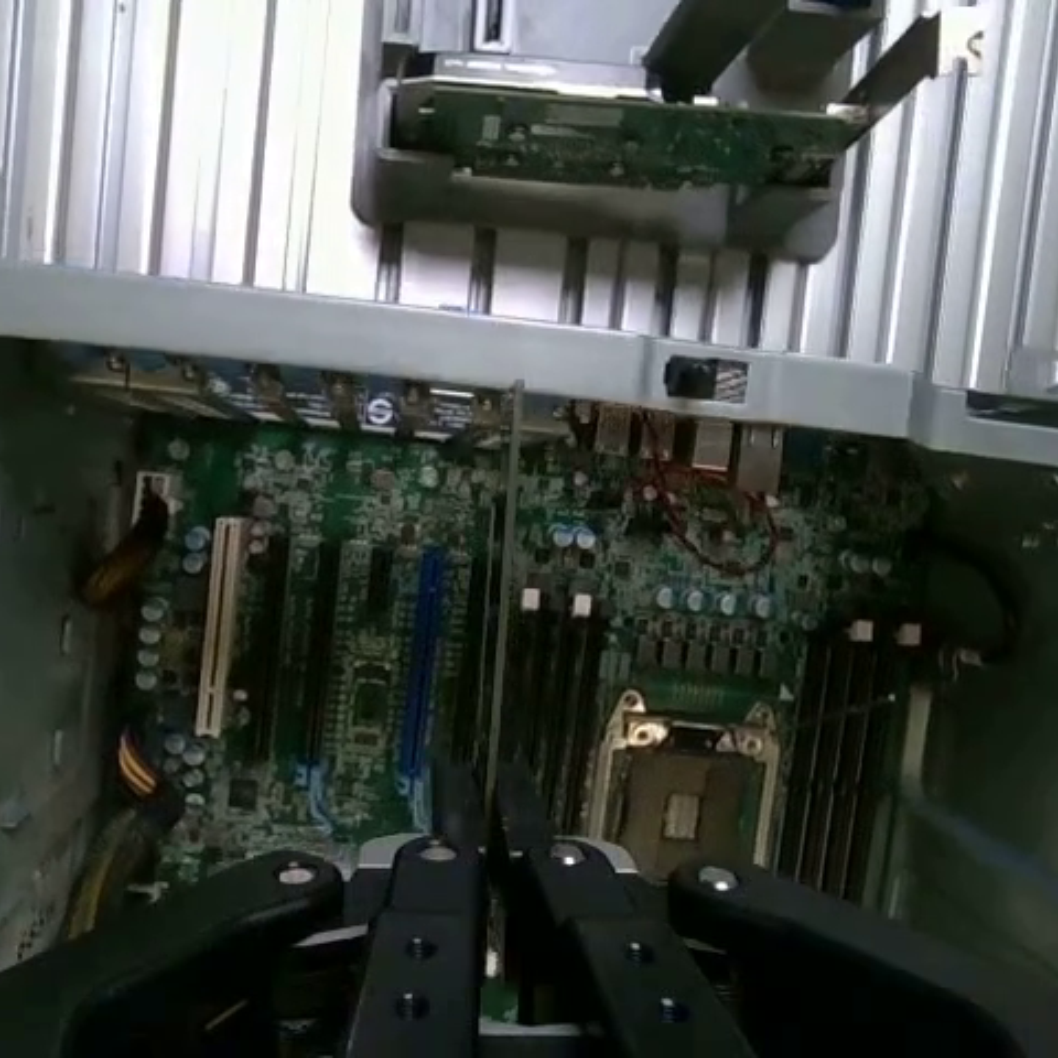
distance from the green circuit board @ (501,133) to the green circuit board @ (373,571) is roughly 17.2 cm
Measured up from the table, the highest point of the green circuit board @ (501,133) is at 7.9 cm.
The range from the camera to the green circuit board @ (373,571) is 34.9 cm.
